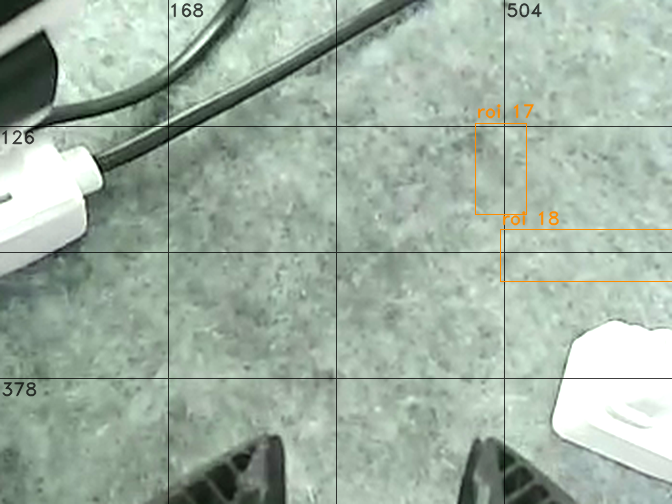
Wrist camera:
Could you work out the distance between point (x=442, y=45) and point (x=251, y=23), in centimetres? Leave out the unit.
5.9
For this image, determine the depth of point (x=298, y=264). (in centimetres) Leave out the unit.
23.4
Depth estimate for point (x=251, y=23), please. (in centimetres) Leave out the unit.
26.4
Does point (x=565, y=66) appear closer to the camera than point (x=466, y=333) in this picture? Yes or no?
no
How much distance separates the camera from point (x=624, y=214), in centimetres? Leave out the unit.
26.2
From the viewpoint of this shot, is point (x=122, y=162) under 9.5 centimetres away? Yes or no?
no
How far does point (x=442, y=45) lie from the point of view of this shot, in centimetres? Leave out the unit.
27.5
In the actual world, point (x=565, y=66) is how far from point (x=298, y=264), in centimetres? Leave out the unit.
11.4
